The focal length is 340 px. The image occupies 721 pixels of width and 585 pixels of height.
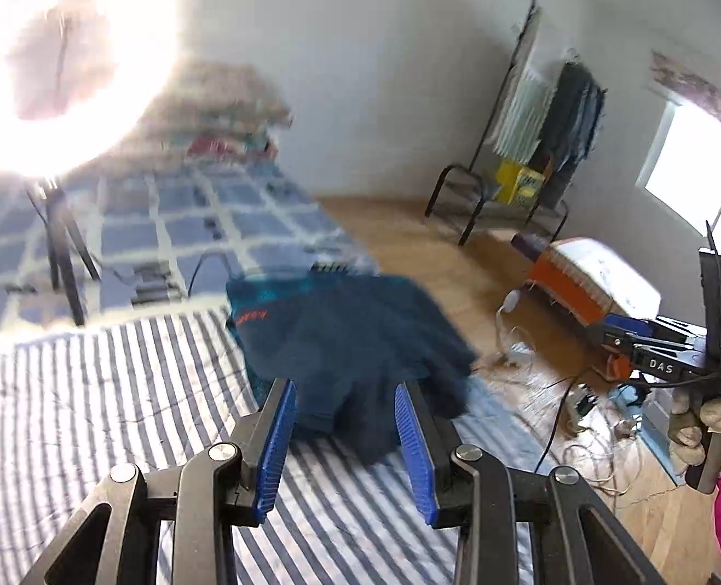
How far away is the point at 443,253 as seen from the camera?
170.5cm

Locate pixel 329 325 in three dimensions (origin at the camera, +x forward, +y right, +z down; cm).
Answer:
(40.9, -3.8, 4.0)

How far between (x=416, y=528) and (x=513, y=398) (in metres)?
0.869

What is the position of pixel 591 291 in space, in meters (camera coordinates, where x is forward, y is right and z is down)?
(1.312, 1.083, -0.014)

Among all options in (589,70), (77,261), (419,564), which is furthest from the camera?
(589,70)

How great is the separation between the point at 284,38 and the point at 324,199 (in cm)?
88.7

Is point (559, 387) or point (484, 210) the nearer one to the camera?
point (559, 387)

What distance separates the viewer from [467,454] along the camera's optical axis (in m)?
0.072

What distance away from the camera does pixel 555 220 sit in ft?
8.690

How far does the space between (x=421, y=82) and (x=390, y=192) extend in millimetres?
703

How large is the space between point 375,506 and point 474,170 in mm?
1941

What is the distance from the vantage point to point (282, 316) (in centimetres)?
39.6

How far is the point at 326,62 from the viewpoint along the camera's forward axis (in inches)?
49.13

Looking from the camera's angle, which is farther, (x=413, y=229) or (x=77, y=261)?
(x=413, y=229)

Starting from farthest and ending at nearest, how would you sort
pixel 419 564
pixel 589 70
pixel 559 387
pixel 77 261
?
pixel 589 70 > pixel 559 387 > pixel 77 261 > pixel 419 564

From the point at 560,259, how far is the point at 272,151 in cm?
136.6

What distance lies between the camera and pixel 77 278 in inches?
16.59

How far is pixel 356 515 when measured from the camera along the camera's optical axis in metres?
0.293

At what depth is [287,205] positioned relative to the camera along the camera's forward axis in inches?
33.19

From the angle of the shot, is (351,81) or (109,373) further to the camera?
(351,81)

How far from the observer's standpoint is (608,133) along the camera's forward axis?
2.142m

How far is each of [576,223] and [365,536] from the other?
312.4cm

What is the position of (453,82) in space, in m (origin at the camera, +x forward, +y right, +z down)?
(1.647, 0.553, -1.232)
